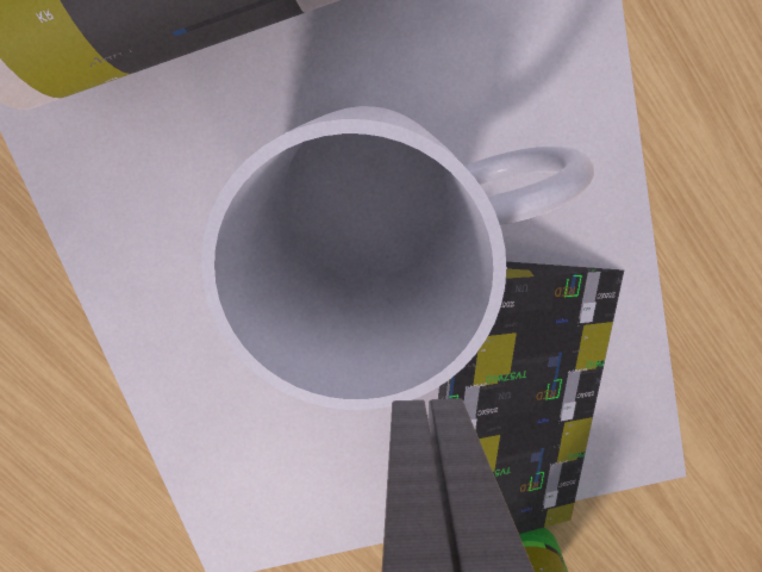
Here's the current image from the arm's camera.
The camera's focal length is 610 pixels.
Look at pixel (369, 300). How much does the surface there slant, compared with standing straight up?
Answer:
About 1°.
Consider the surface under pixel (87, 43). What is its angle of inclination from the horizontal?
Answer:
About 45°.
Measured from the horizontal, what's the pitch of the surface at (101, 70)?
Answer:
About 69°.
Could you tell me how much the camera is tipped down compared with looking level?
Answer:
About 71°.
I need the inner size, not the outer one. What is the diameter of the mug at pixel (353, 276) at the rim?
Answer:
About 3.2 inches.
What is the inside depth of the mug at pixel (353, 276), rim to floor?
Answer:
About 4.5 inches.
